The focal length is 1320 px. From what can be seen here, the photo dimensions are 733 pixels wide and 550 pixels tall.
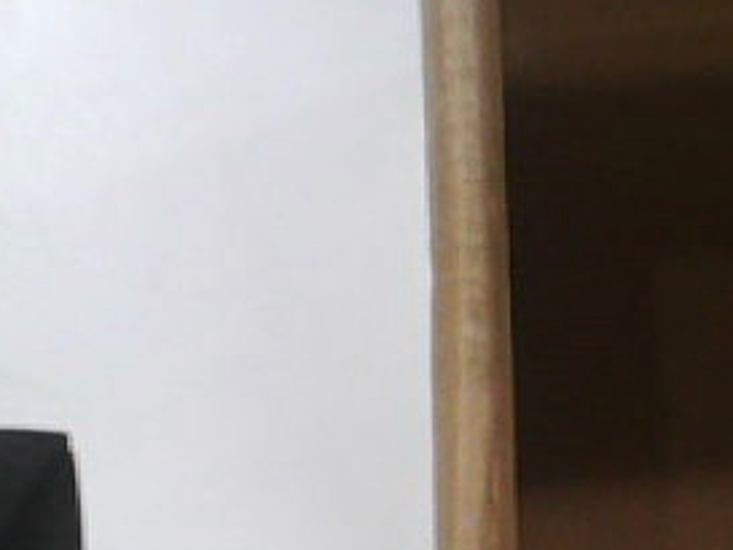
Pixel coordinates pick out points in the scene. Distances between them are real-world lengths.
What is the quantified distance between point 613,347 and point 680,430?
0.030 metres

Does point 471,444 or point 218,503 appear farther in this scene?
point 218,503

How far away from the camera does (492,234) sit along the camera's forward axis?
124 mm

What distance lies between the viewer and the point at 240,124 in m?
0.427

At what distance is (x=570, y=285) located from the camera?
376mm

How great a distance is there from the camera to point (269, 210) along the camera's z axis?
1.375 ft

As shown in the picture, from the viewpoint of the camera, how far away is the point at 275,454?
0.395 meters

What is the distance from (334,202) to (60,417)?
104mm

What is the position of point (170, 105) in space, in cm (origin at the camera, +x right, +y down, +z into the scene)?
(-6.2, -5.4, 42.9)

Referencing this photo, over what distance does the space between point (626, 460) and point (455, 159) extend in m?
0.258

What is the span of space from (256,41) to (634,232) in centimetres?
14.0

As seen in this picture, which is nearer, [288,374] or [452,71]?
[452,71]

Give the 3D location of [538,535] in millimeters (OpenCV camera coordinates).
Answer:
(46, 70, 354)

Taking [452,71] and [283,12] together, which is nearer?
[452,71]

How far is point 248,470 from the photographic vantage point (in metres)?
0.395

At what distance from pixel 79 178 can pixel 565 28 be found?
0.159 metres

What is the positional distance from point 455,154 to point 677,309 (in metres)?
0.269

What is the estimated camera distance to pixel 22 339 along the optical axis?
0.413m

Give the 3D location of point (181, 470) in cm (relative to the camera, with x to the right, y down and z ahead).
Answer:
(-5.4, 5.7, 39.6)

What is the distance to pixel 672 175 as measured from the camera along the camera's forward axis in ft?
1.284

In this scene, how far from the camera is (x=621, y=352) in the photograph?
37.4 cm
